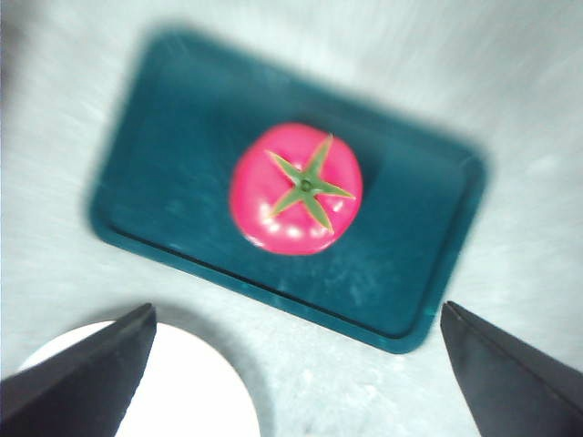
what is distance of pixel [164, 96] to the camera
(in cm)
29.5
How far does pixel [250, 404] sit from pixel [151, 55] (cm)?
25.7
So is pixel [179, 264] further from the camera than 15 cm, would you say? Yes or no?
yes
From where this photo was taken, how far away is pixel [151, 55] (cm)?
29.4
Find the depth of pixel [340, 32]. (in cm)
30.1
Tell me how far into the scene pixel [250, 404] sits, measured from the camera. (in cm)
28.9
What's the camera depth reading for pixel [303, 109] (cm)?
30.0
